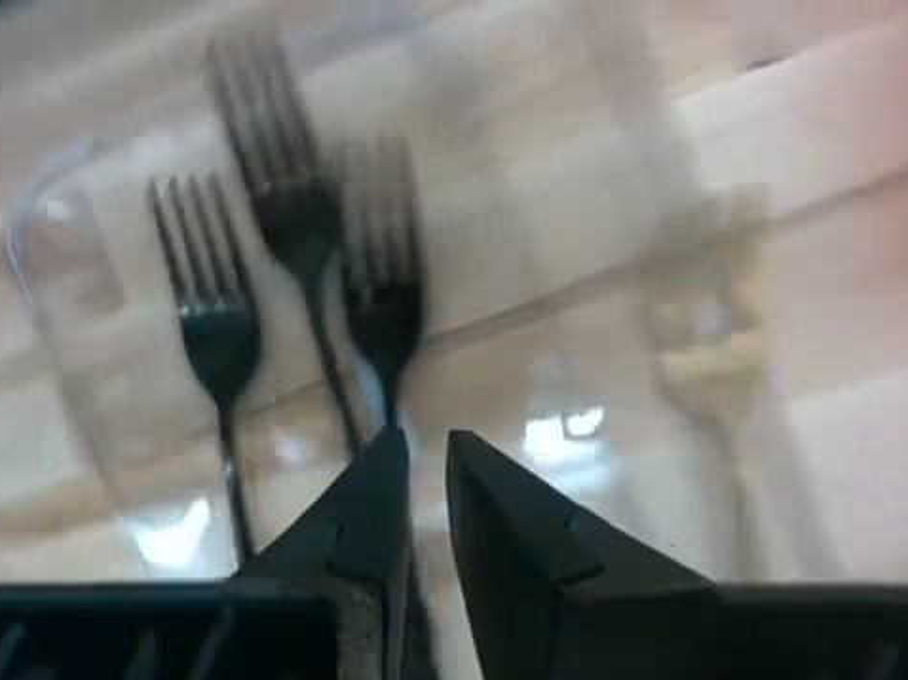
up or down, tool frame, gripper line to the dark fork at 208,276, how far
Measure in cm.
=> up by 1.3
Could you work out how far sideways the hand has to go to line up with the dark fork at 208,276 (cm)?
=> left by 5.8
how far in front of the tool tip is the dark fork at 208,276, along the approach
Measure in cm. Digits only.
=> 7.9
